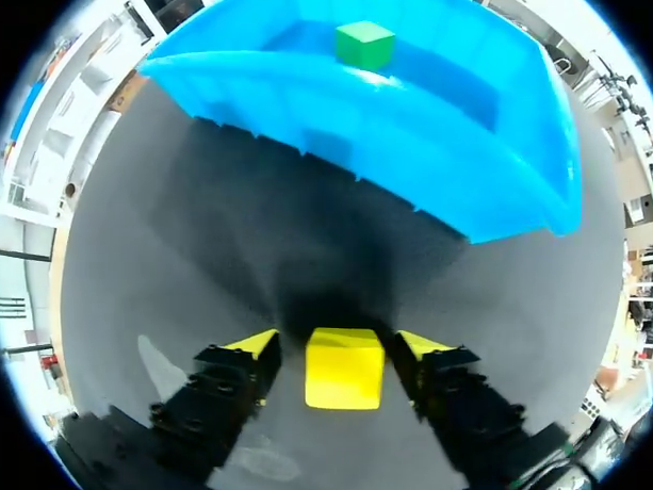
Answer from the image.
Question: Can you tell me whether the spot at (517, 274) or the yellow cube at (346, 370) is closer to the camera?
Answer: the yellow cube at (346, 370)

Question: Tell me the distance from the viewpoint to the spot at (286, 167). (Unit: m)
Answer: I'd estimate 0.13 m.

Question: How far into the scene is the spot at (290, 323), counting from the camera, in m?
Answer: Roughly 0.11 m from the viewpoint.

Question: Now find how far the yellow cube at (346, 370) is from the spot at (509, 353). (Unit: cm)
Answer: It comes to 12 cm.

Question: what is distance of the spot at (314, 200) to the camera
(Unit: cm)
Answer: Roughly 12 cm from the viewpoint.

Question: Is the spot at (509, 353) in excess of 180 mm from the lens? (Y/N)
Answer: N

